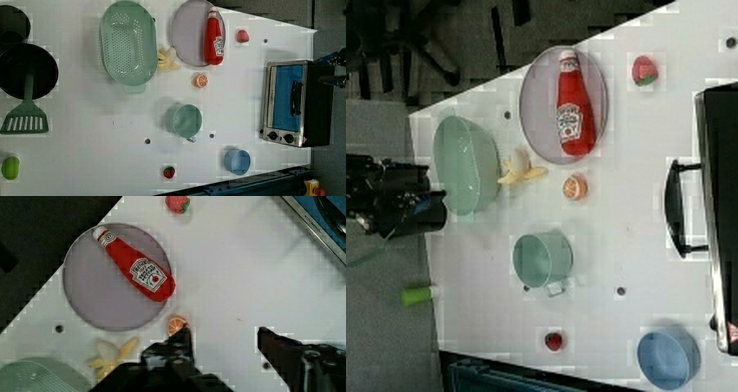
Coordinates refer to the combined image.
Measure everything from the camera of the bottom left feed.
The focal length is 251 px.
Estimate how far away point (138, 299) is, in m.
0.582
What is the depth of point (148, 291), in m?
0.542
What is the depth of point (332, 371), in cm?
9.7
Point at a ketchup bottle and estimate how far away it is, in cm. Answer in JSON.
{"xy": [136, 270], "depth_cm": 53.9}
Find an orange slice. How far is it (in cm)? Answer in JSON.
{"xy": [176, 323], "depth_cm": 59.2}
